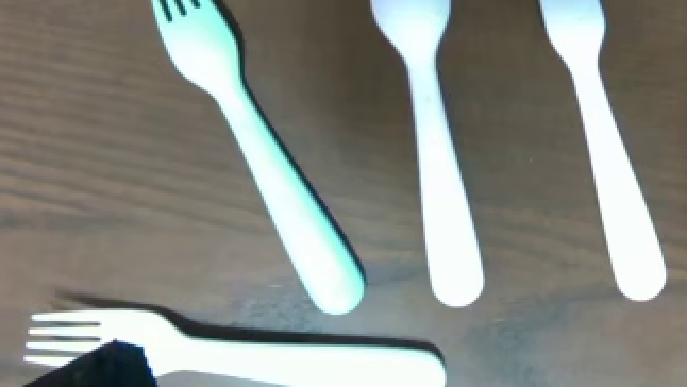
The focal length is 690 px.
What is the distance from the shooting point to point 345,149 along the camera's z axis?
0.295m

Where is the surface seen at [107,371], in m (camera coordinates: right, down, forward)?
(-0.029, 0.022, 0.095)

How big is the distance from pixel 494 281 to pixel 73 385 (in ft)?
0.729

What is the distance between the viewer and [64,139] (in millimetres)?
304

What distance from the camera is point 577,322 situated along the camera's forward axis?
11.27 inches

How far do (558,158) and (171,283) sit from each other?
0.168m

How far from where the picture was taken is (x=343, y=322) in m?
0.295

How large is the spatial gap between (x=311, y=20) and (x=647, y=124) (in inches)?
6.00

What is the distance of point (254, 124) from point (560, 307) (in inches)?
5.90

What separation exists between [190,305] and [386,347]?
0.081 metres

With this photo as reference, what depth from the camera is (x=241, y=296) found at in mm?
298

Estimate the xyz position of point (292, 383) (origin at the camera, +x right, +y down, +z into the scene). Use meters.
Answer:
(-0.019, 0.077, 0.295)

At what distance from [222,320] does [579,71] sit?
0.597ft

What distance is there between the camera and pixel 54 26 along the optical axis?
1.001 ft

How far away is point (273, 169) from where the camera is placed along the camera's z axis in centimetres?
29.6

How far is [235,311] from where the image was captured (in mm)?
298

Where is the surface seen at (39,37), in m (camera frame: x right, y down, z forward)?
(-0.123, -0.065, 0.306)

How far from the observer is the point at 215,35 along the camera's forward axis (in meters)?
0.291
